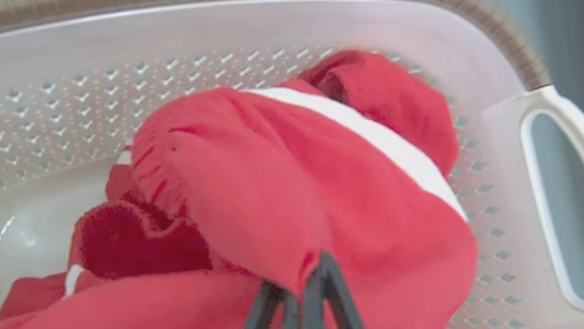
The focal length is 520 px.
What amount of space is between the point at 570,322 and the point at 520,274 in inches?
1.22

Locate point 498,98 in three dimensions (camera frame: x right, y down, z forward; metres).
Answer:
(0.094, -0.030, 0.242)

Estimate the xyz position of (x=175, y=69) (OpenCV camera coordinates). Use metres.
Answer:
(-0.049, -0.040, 0.231)

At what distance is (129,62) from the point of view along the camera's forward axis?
0.215 metres

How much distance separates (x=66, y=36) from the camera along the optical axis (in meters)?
0.187

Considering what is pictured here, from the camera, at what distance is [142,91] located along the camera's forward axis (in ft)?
0.782

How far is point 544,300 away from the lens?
237mm

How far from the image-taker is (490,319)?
259 mm

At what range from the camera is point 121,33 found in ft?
0.651

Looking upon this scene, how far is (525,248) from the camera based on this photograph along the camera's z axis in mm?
244

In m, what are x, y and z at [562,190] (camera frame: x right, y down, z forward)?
(0.232, 0.022, 0.444)

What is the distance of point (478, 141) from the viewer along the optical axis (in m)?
0.253

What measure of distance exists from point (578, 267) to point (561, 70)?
0.552 feet

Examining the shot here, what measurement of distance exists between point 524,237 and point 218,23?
6.59 inches

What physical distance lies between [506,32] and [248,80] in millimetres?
115

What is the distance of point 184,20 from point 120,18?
2.5 cm

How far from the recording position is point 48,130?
9.17 inches

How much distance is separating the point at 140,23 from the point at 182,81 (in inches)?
1.82
